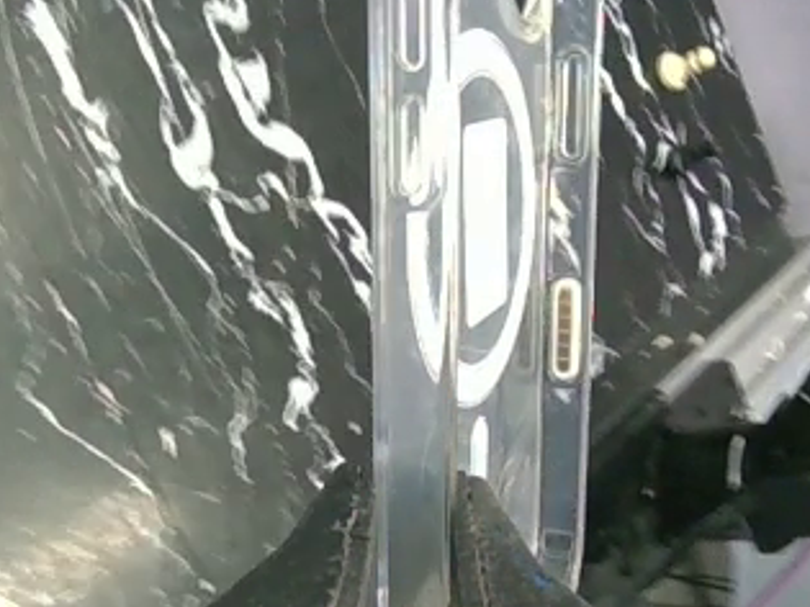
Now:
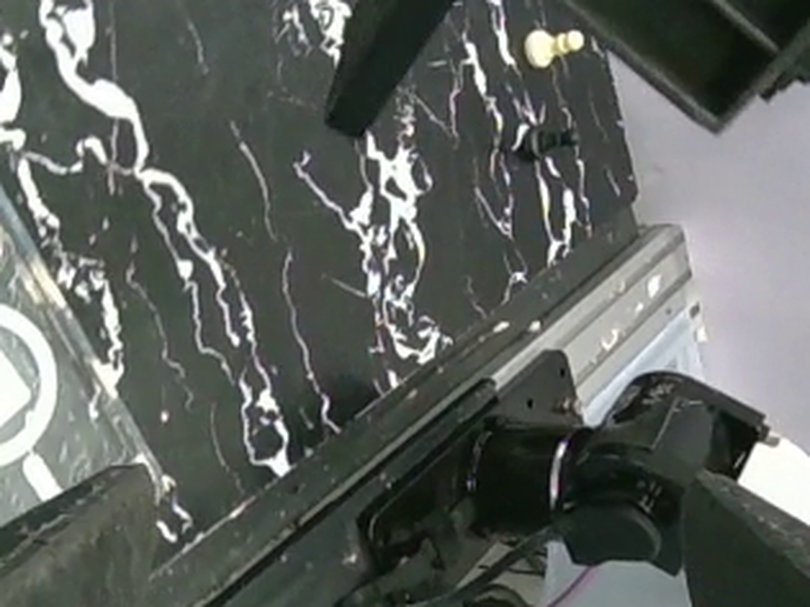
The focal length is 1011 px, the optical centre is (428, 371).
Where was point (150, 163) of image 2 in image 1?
[325, 197]
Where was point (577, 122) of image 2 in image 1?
[717, 138]
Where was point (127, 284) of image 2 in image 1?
[314, 307]
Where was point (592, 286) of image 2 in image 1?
[753, 299]
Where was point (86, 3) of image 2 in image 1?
[259, 59]
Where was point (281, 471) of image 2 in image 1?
hidden
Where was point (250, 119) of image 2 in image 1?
hidden
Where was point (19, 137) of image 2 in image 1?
[213, 181]
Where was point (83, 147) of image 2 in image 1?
[267, 186]
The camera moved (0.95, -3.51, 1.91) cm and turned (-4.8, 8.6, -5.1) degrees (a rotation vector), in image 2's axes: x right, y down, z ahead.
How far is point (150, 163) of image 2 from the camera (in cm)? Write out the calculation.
Same point in image 1: (325, 197)
Lens distortion: small
With the camera's turn undone = (325, 197) rotated by (4.8, -8.6, 5.1) degrees = (185, 87)
Parallax in y = 87 − 163 = -76 px
Pixels from centre = 87 − 371 = -284 px
Depth = (focal length × move down − pixels from centre × move ahead) / parallax = (1011 × (-3.51) − (-284) × 1.91) / (-76) = (-3548.61 − (-542.44)) / (-76) = -3006.17 / (-76) = 39.6 cm
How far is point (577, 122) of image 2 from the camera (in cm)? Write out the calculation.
Same point in image 1: (717, 138)
Lens distortion: small
With the camera's turn undone = (717, 138) rotated by (4.8, -8.6, 5.1) degrees = (586, 76)
Parallax in y = 76 − 122 = -46 px
Pixels from centre = 76 − 371 = -295 px
Depth = (focal length × move down − pixels from centre × move ahead) / parallax = (1011 × (-3.51) − (-295) × 1.91) / (-46) = (-3548.61 − (-563.45)) / (-46) = -2985.16 / (-46) = 64.9 cm
